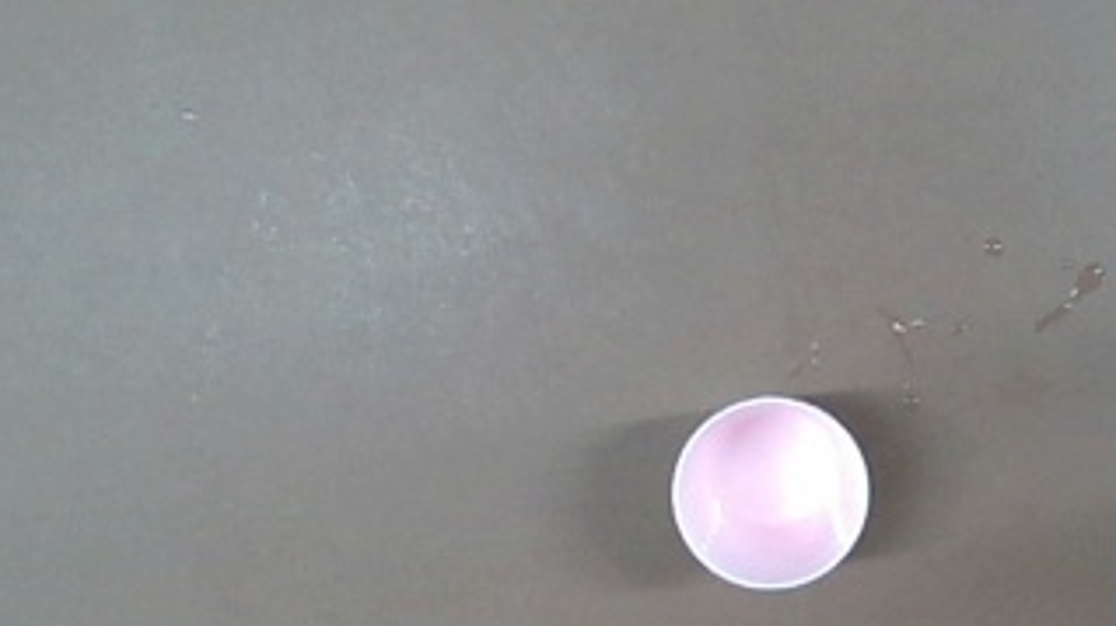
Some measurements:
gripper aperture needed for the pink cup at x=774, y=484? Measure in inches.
3.3 inches

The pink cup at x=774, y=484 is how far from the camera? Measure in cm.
61.5 centimeters

